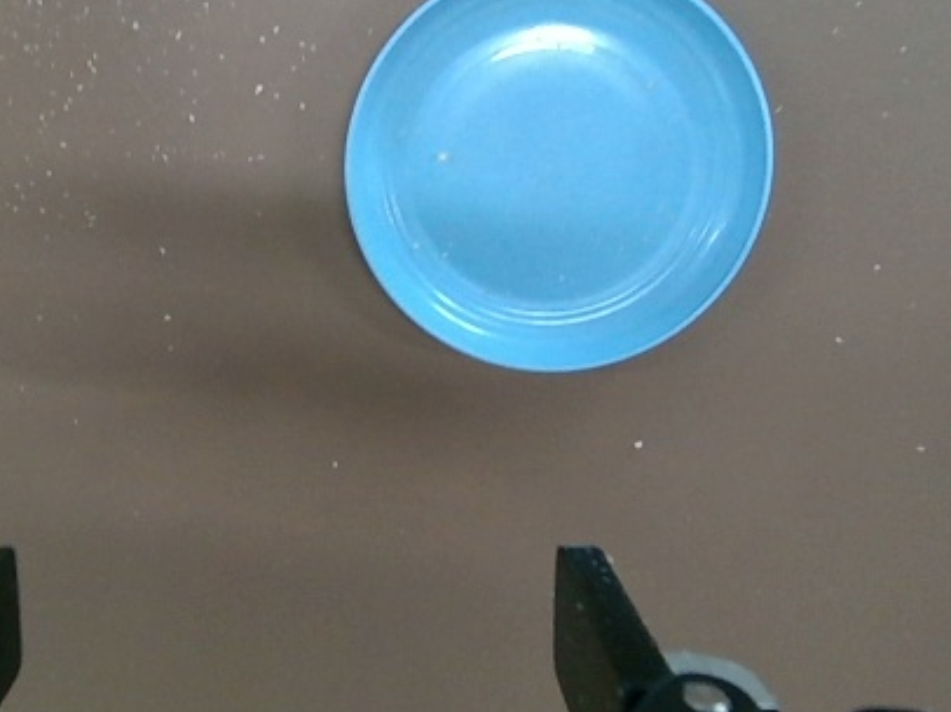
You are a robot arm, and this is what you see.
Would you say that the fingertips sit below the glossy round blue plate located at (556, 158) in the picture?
Yes.
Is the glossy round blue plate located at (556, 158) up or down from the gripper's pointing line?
Up.
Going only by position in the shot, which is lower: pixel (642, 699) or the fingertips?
Pixel (642, 699).
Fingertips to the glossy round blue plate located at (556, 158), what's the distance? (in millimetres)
310 millimetres.
